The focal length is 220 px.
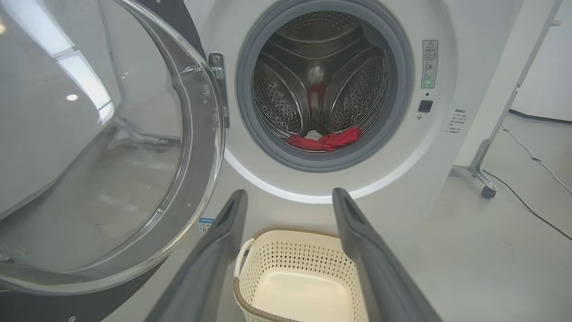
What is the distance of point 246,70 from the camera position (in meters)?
0.392

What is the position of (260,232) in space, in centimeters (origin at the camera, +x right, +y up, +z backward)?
(-6.4, -15.3, -54.6)

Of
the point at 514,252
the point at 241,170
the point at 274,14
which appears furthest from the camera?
the point at 514,252

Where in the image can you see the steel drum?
(321, 75)

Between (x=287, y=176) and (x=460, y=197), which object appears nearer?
(x=287, y=176)

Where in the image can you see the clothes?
(323, 141)

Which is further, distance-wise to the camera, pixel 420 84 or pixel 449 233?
pixel 449 233

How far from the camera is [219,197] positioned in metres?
0.516

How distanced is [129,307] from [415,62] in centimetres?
69.5

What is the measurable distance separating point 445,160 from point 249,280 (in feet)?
1.585

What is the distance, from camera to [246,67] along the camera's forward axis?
388 mm

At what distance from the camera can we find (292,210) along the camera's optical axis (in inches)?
20.86

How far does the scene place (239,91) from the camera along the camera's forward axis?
1.356ft

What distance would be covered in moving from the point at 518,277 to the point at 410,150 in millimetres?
695

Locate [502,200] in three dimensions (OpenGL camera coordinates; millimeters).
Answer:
(1074, -147, -1038)

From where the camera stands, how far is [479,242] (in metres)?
0.775

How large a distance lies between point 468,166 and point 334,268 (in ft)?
3.000

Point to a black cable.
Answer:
[524, 204]

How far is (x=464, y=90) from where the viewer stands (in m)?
0.357

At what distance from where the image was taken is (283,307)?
47.5 centimetres
